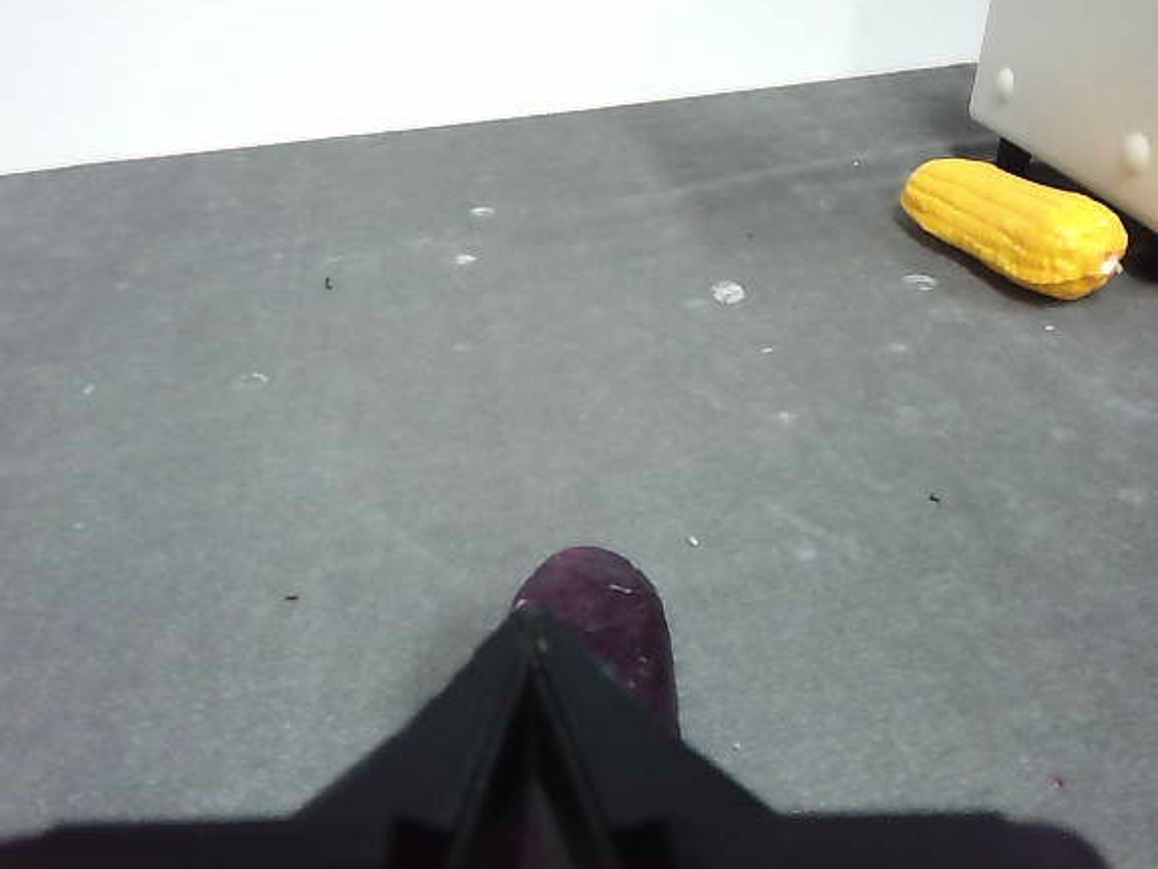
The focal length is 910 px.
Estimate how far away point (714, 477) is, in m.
0.332
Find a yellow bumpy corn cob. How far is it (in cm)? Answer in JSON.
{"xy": [1058, 242], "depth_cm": 39.5}
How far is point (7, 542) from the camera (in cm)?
32.9
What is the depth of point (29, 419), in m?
0.396
